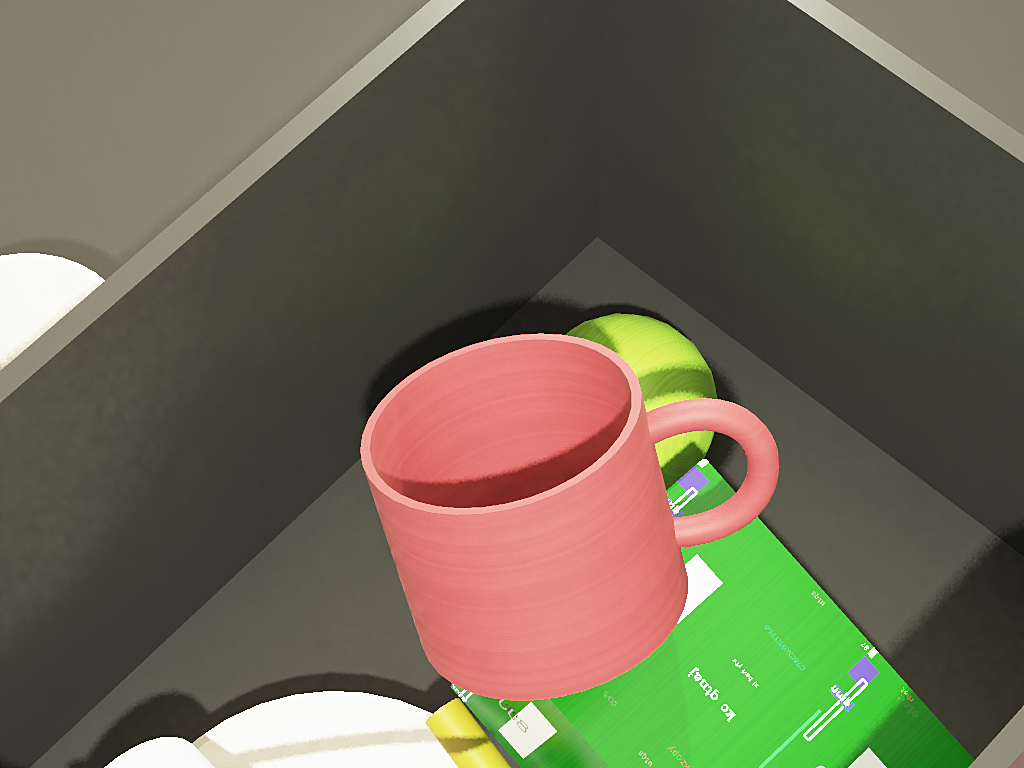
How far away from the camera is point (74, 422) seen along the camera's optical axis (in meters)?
0.886

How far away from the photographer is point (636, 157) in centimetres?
106.2

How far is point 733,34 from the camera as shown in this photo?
3.129ft

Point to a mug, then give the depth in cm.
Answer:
(561,549), 84.9 cm

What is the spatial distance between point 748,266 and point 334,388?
162 millimetres

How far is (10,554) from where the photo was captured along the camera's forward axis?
0.907m

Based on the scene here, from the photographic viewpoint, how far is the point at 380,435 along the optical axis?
89.0 cm

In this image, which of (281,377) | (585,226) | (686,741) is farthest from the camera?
(585,226)

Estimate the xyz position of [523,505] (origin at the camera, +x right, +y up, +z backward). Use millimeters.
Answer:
(3, -36, -837)

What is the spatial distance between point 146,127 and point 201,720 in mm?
268

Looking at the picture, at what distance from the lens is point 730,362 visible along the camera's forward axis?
43.31 inches

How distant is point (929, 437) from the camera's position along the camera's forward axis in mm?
1046

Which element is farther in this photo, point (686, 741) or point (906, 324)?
point (906, 324)

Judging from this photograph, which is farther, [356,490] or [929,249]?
[356,490]

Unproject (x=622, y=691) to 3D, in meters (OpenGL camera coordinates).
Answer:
(0.036, -0.099, -0.919)

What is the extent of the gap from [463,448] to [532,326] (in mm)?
192

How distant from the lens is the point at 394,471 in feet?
2.954

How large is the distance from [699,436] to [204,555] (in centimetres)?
18.4
